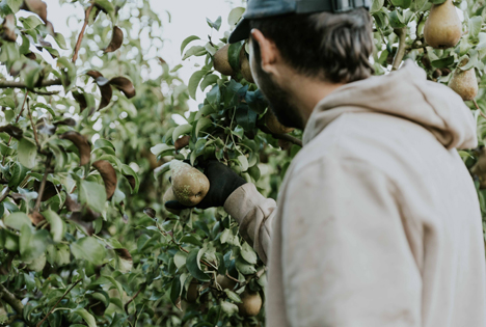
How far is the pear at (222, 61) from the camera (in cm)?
140.3
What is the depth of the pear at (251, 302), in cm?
163.8
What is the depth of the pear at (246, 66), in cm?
135.8
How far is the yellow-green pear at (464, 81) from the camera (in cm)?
153.9
